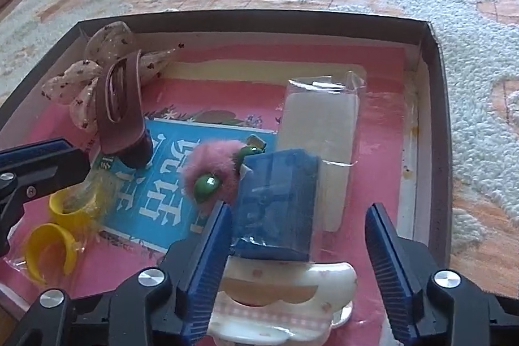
**I need the width of the blue box.**
About 1.3 inches

**Which one is farther, camera-wise: the white clip at (285, 298) or the brown hair clip at (121, 108)?**
The brown hair clip

**Which one is closer up, the blue box or the shallow dark tray?**
The blue box

